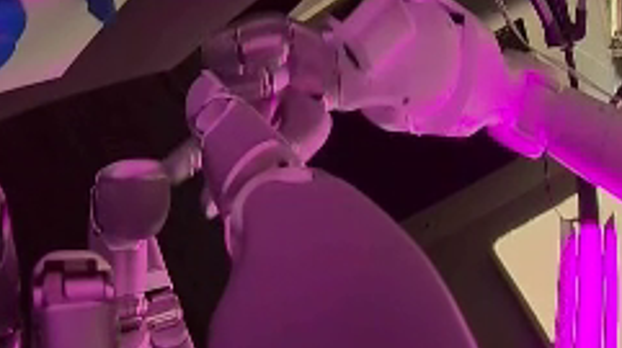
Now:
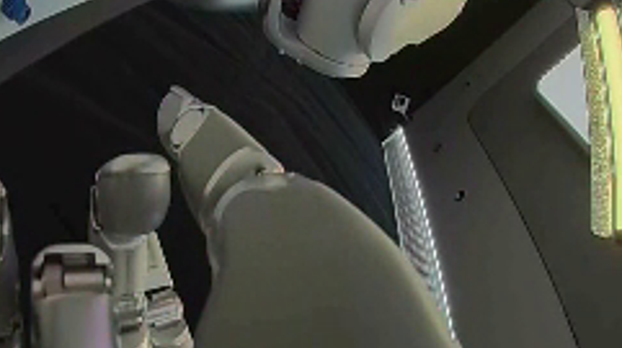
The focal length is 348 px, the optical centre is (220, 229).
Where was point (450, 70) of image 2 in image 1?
[411, 209]
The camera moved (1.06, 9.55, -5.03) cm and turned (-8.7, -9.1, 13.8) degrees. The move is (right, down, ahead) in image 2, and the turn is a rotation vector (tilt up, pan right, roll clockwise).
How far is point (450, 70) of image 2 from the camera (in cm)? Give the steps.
Match in image 1: (411, 209)
Lens distortion: too large to triangulate
Estimated depth ≈ 240.1 cm
